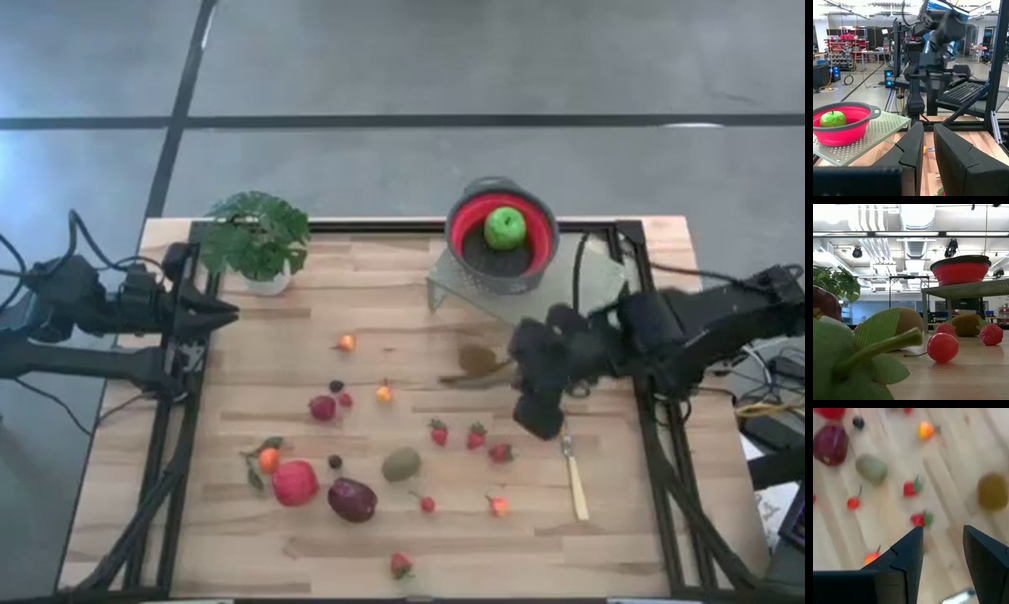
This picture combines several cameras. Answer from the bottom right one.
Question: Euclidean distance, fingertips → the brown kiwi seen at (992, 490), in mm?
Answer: 236

